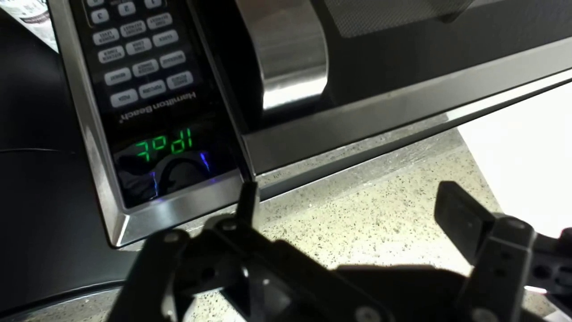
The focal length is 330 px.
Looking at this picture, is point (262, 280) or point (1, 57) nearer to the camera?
point (262, 280)

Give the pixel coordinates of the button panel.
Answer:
[148,88]

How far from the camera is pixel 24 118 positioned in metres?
0.301

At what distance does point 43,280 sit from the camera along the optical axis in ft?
0.863

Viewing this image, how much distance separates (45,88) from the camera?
329 millimetres

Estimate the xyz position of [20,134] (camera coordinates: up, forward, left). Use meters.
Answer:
(0.023, 0.292, 0.238)

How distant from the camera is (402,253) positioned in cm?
56.1

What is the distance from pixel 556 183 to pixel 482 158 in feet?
0.434

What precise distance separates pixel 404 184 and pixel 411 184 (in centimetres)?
1.3

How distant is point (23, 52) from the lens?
1.067 ft

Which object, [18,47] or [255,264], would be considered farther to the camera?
[18,47]

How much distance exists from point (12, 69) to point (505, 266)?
0.408 metres

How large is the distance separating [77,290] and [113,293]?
0.131 feet

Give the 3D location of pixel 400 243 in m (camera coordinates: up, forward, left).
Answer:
(-0.141, 0.566, -0.194)

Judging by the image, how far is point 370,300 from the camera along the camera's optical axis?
0.073 meters

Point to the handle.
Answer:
(295, 54)

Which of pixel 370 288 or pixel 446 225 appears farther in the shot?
pixel 446 225

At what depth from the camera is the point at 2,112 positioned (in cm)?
29.3

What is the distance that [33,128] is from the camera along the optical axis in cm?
30.2
